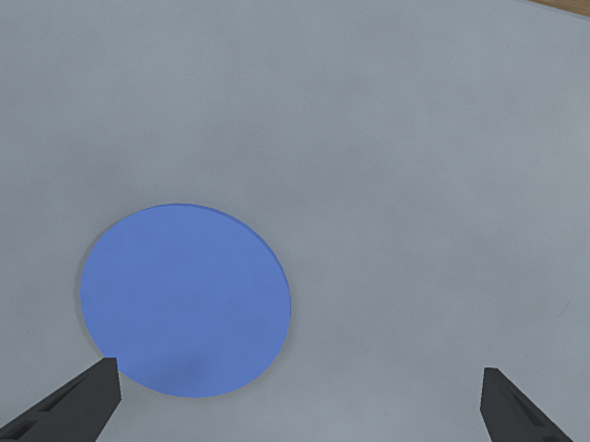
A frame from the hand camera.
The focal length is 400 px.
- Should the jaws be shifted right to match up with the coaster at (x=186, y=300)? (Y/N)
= N
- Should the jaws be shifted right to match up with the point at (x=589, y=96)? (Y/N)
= Y
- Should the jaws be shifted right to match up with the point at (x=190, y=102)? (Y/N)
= N
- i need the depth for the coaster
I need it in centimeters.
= 18.3
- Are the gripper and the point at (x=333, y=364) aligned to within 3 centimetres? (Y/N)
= N
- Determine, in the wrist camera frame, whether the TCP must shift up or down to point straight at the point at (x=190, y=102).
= up
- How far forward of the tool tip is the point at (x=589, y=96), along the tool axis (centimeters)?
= 7.5
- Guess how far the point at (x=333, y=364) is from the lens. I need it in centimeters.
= 19.3
